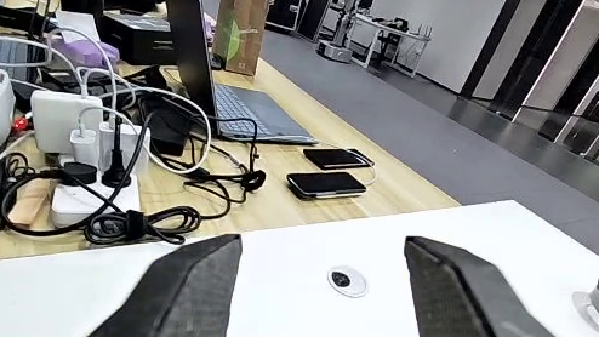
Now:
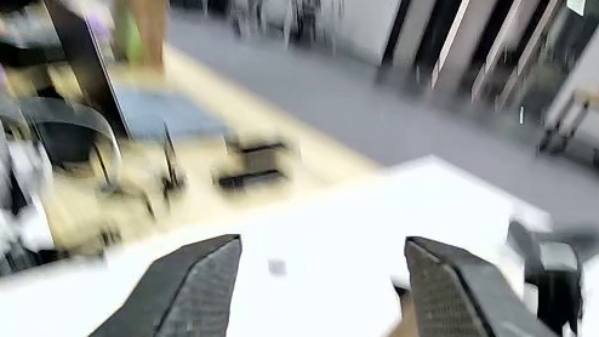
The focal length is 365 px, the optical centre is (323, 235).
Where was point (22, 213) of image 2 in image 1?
[119, 190]
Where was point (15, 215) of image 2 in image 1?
[113, 190]
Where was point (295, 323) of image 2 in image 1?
out of view
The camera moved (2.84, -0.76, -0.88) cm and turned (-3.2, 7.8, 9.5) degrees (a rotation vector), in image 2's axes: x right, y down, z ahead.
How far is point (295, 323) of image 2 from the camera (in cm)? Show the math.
In image 1: out of view, so can't triangulate
Estimated depth ≈ 43.6 cm
